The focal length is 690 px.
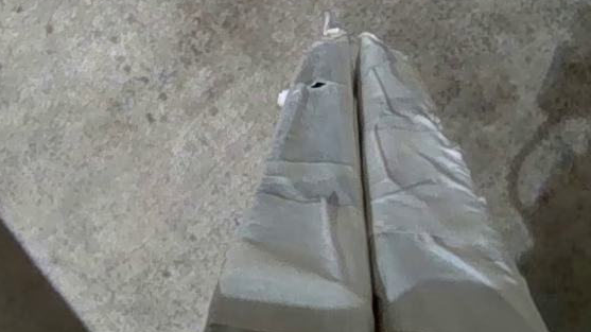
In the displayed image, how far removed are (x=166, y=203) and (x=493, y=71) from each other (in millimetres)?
291

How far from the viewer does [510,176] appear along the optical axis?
569mm

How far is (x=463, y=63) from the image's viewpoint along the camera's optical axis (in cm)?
55.6

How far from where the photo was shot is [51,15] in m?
0.557

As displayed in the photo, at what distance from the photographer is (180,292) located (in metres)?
0.589

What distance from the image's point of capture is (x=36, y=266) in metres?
0.589

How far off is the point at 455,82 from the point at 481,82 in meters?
0.021

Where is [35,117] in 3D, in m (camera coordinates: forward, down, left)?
(0.570, -0.041, 0.218)

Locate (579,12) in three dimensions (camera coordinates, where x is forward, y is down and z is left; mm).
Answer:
(548, -125, -230)

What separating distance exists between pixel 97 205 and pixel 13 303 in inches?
4.42

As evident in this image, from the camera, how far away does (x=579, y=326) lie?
587mm

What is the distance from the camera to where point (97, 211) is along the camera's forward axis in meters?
0.581

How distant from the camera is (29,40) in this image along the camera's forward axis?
56.1 cm

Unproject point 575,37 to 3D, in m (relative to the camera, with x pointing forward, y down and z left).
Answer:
(0.551, -0.104, -0.227)

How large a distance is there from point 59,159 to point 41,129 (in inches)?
1.14

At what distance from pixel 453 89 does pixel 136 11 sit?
0.268 metres

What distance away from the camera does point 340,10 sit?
1.809 feet
